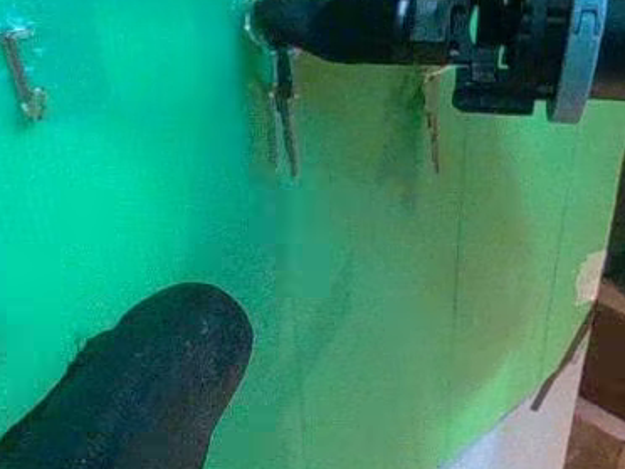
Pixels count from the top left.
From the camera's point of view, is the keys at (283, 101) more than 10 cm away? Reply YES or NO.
YES
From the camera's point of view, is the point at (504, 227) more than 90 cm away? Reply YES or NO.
NO
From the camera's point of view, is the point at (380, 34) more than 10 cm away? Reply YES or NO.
YES
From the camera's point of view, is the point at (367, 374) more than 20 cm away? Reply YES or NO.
YES
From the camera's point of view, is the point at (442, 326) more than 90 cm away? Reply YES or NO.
NO
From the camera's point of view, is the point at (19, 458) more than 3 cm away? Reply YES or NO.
YES
